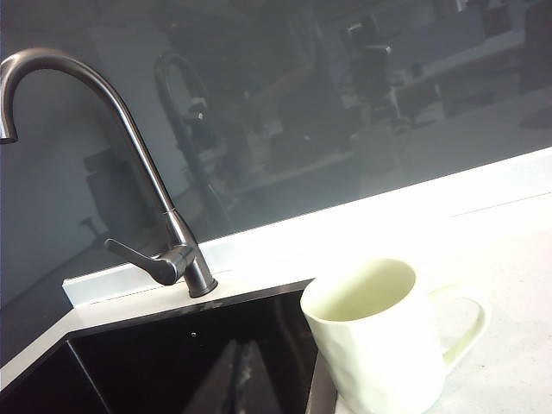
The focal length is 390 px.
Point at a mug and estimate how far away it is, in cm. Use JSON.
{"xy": [379, 332], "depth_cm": 25.4}
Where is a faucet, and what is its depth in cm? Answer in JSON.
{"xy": [181, 232], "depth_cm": 60.5}
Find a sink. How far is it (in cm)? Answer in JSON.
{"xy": [173, 354], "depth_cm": 56.5}
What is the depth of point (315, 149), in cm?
59.7
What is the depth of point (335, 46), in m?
0.543
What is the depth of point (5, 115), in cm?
42.3
